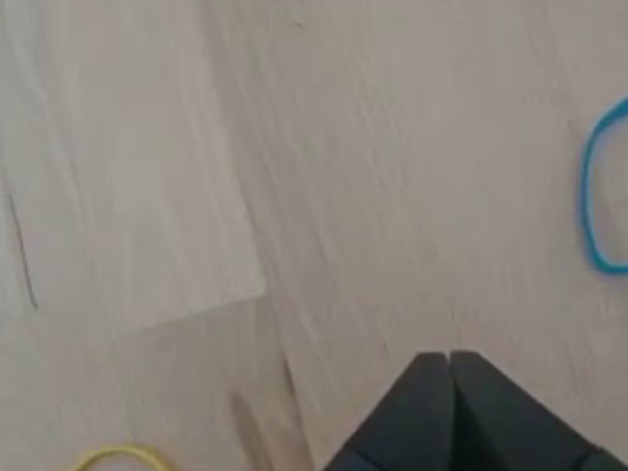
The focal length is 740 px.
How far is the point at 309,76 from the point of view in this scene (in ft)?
0.691

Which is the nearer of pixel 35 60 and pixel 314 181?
pixel 314 181

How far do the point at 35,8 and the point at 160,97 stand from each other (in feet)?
0.163

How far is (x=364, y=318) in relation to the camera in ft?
0.645

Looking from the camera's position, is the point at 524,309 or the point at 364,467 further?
the point at 524,309

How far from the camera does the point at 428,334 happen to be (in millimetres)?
193

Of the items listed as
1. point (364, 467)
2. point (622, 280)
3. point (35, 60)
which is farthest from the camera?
point (35, 60)

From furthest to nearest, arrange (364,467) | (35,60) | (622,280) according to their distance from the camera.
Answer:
(35,60), (622,280), (364,467)

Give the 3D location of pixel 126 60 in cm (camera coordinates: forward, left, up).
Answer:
(22.2, 5.4, 5.0)

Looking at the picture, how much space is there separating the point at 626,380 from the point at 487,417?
119 mm

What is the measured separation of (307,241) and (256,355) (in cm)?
3.4

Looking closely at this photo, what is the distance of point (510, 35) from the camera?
20.2 cm

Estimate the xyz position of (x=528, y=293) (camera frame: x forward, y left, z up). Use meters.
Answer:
(0.189, -0.056, -0.015)

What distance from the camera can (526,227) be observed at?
0.192 m

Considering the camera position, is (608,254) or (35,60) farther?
(35,60)

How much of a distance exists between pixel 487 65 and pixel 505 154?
25 mm

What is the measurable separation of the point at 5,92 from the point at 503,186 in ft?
0.484

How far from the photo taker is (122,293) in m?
0.211

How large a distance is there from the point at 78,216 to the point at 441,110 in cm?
10.6

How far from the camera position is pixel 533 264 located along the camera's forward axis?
19.0 centimetres

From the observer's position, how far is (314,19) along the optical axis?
0.699ft

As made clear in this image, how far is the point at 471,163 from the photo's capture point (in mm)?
198

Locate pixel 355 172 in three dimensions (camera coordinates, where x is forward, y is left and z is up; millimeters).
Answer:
(204, -12, 17)
